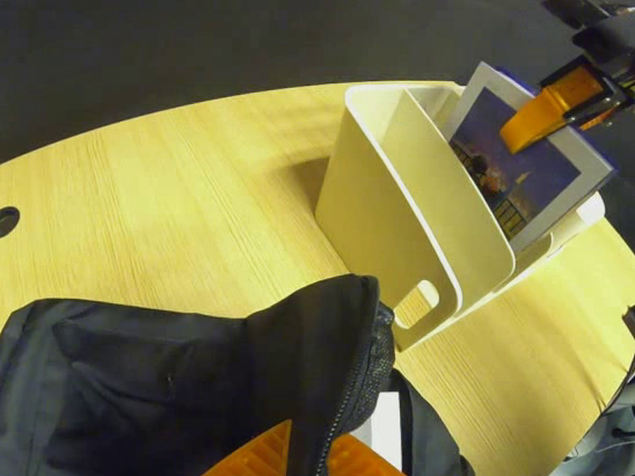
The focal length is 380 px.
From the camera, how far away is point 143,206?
431mm

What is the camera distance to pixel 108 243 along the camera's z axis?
15.36 inches

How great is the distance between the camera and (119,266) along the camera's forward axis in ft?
1.230

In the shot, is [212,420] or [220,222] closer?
[212,420]

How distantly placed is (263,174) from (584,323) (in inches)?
21.25

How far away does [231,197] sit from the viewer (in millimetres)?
461

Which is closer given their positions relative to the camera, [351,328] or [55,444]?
[351,328]

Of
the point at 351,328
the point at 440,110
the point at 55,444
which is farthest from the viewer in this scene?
the point at 440,110

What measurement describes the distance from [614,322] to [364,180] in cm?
51.9

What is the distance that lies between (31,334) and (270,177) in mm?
361

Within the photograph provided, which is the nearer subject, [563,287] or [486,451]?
[486,451]

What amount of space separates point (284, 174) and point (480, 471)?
1.594ft

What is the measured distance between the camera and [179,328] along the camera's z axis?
0.310 meters

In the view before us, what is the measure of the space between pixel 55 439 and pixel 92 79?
1.641ft

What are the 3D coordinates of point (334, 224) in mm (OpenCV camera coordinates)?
(19, -18, 424)

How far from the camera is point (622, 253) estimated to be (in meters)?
0.583

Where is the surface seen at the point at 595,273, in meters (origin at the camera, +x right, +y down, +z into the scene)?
(0.492, 0.051, 0.521)

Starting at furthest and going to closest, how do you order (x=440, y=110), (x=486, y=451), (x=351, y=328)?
(x=440, y=110), (x=486, y=451), (x=351, y=328)

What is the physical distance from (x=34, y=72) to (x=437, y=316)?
582 millimetres

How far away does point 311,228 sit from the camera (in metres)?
0.451

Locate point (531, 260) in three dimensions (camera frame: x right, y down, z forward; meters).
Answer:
(0.245, 0.021, 0.375)

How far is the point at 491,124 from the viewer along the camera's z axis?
31.0cm

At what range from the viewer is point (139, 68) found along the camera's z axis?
442 mm
